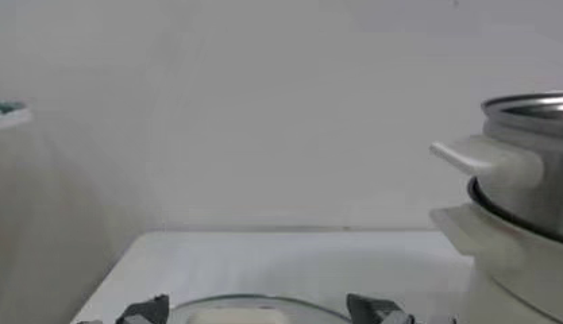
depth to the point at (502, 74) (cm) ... 65.0
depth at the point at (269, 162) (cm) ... 67.6
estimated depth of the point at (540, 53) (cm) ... 64.4
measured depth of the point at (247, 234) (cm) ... 67.6
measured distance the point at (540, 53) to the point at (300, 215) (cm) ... 39.4
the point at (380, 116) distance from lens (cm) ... 66.2
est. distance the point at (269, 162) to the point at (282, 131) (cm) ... 5.1
